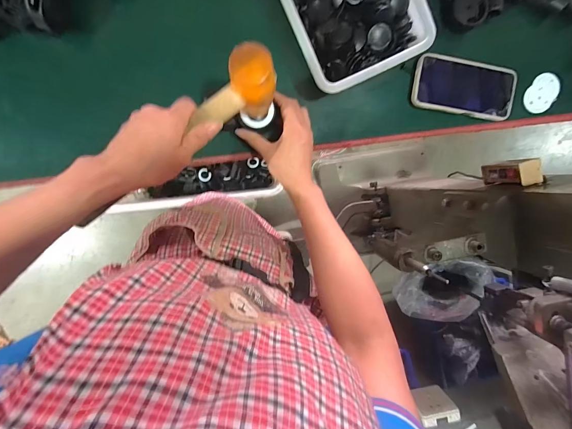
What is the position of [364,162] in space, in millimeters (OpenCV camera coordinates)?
(324, -214, 1237)

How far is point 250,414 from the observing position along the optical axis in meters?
0.16

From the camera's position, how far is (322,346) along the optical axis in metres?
0.26

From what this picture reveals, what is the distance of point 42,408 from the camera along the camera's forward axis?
0.14 metres

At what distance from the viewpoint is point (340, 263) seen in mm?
367

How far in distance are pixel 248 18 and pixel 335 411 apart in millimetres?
511

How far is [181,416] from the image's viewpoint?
0.16 meters

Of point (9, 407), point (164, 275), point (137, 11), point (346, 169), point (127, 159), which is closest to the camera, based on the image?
point (9, 407)

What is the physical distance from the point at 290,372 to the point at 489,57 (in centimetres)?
55.2

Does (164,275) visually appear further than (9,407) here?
Yes

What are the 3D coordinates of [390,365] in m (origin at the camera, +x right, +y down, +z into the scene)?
(0.111, 0.159, 0.315)

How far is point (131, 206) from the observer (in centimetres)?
112.0

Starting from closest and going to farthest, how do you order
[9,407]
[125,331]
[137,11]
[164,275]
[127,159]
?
1. [9,407]
2. [125,331]
3. [164,275]
4. [127,159]
5. [137,11]

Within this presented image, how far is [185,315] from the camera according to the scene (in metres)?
0.21

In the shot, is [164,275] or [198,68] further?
[198,68]

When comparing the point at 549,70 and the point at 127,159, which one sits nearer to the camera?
the point at 127,159

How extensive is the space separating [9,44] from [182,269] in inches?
16.36

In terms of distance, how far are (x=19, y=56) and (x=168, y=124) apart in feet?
0.97

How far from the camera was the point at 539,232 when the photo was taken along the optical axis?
1.767 feet

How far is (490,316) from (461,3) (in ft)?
1.45

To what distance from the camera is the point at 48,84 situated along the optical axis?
0.43m

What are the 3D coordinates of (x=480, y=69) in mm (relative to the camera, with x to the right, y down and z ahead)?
(311, -231, 477)

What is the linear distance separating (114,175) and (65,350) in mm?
163
